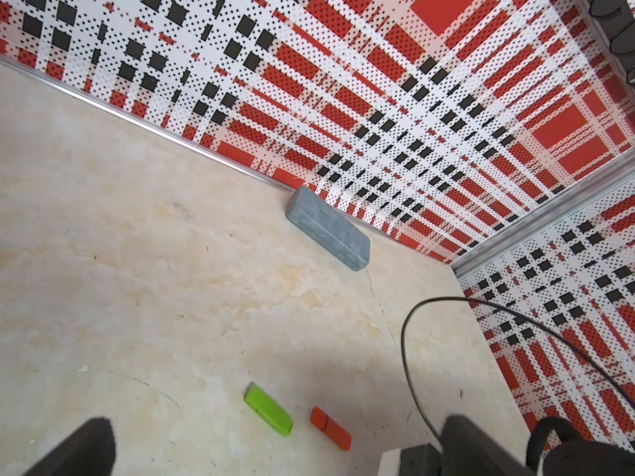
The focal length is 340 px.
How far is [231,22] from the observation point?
1.421 ft

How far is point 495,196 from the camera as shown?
82.1 cm

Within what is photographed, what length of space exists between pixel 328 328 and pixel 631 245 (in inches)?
26.13

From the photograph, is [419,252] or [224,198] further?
[419,252]

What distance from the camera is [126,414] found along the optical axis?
0.26 m

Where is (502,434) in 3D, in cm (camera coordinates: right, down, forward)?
(31.6, 32.1, 64.1)

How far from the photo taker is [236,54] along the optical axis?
1.524 feet

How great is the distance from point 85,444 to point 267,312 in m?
0.35

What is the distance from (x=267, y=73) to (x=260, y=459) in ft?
1.50

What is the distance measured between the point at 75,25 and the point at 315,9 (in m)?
0.30

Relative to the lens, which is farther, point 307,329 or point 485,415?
point 485,415

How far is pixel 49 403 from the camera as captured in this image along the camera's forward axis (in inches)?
9.16

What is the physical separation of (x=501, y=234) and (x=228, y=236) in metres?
0.73

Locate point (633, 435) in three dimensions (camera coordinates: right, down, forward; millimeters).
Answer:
(553, 329, 683)

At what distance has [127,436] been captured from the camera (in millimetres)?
257

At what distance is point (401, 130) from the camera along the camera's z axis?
2.071ft

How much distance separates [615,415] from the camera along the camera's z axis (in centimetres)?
70.6

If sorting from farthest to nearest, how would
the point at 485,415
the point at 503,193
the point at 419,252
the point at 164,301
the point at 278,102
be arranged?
the point at 419,252, the point at 503,193, the point at 485,415, the point at 278,102, the point at 164,301

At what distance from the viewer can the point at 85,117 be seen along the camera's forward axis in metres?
0.39

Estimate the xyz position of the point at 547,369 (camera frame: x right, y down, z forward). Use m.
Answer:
(0.482, 0.262, 0.798)

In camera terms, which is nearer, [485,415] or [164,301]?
[164,301]

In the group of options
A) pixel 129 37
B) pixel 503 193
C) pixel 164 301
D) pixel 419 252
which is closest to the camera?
pixel 164 301

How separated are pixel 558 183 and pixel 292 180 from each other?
1.934ft
